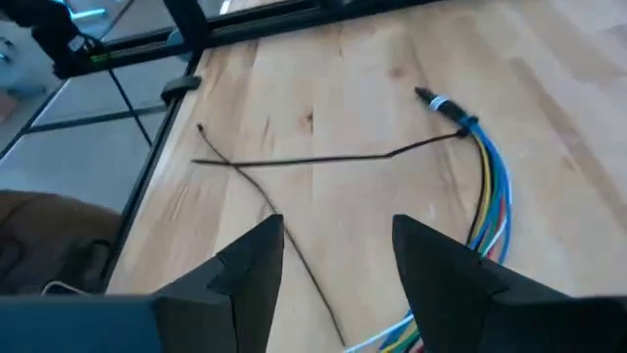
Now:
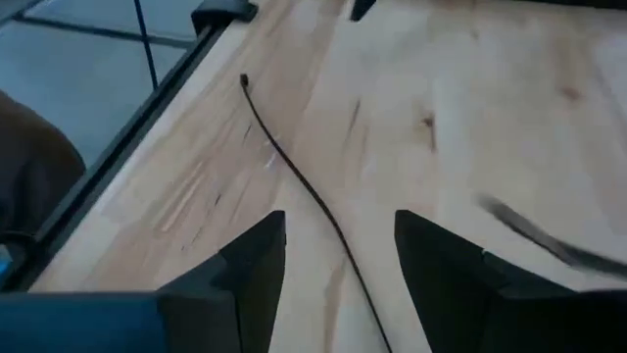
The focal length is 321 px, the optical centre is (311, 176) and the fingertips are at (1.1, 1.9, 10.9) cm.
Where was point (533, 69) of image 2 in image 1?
[375, 63]
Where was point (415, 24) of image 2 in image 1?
[303, 55]
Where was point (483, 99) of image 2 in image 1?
[344, 93]
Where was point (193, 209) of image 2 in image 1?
[181, 214]
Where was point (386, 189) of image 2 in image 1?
[286, 164]
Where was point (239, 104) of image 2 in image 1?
[199, 143]
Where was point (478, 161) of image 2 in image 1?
[337, 132]
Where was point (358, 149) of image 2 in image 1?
[269, 148]
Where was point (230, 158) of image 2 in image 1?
[199, 176]
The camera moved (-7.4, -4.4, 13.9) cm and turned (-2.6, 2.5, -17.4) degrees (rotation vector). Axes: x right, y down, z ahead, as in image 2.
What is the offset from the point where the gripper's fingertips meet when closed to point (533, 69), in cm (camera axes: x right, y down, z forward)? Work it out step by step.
Match in image 1: (375, 63)
Lens distortion: small
Corrected for the turn = (375, 63) rotated by (2.6, -2.5, 17.4) degrees = (395, 70)
Shift in x = 395 - 533 = -138 px
Pixels from centre = 395 - 311 = 84 px
Depth = (focal length · move right - pixels from centre · move ahead) / shift = (321 · (-7.4) - 84 · 13.9) / (-138) = (-2375.4 - 1167.6) / (-138) = -3543 / (-138) = 25.7 cm
Right of the camera ≈ 18.1 cm
Down from the camera ≈ -8.7 cm
From the fingertips = (right, down, depth) - fingertips = (18.1, -8.7, 25.7) - (1.1, 1.9, 10.9) = (17.0, -10.6, 14.8) cm
Would closing now pinch that exact spot? no
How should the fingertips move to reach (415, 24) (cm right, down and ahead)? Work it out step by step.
Match in image 1: (303, 55)
Lens distortion: small
Corrected for the turn = (303, 55) rotated by (2.6, -2.5, 17.4) degrees = (328, 39)
Shift in x = 328 - 415 = -87 px
Pixels from centre = 328 - 311 = 17 px
Depth = (focal length · move right - pixels from centre · move ahead) / shift = (321 · (-7.4) - 17 · 13.9) / (-87) = (-2375.4 - 236.3) / (-87) = -2611.7 / (-87) = 30.0 cm
Right of the camera ≈ 9.9 cm
Down from the camera ≈ -14.5 cm
From the fingertips = (right, down, depth) - fingertips = (9.9, -14.5, 30.0) - (1.1, 1.9, 10.9) = (8.8, -16.4, 19.1) cm
Would closing now pinch that exact spot? no
